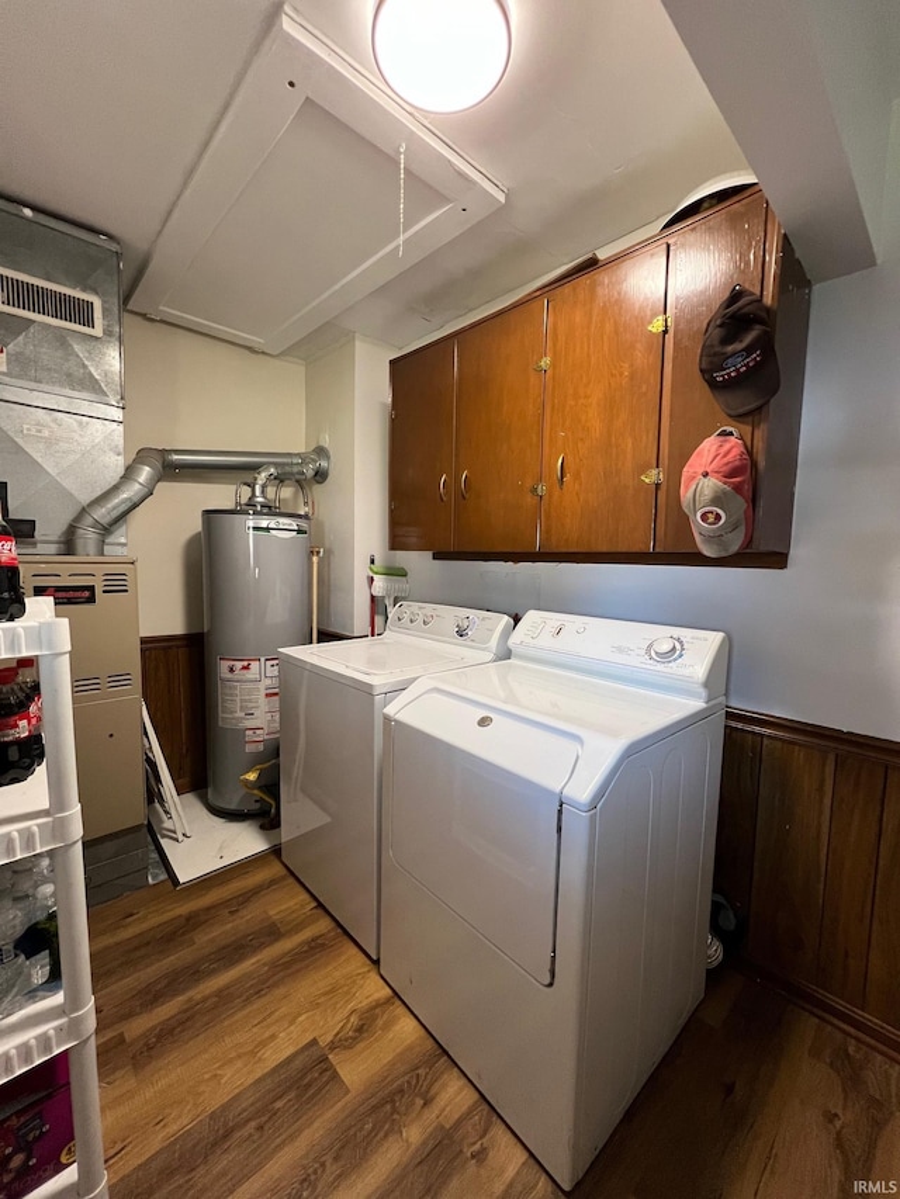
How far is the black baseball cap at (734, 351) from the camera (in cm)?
114.0
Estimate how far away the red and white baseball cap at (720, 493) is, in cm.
114.6
